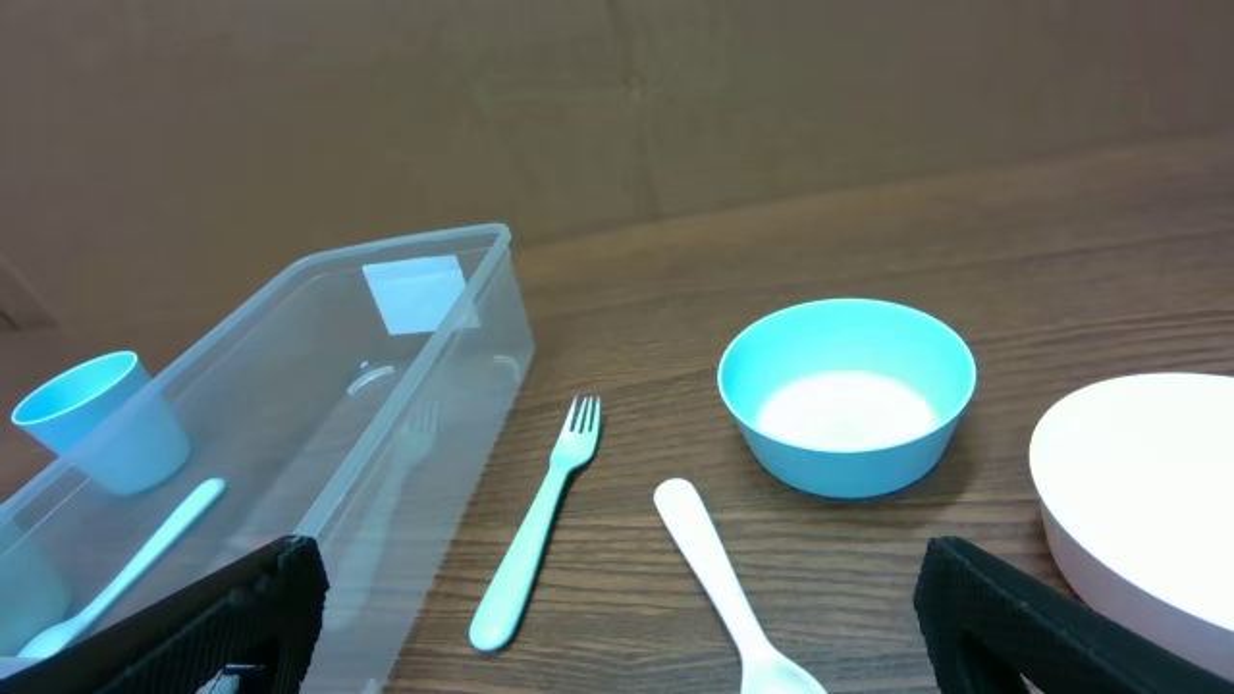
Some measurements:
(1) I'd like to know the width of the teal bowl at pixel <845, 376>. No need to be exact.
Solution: Approximately 12 centimetres
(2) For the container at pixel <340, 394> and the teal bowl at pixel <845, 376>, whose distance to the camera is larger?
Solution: The container
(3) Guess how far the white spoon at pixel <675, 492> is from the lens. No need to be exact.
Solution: Approximately 32 centimetres
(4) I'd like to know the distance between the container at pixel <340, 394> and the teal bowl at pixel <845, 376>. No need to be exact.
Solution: Approximately 37 centimetres
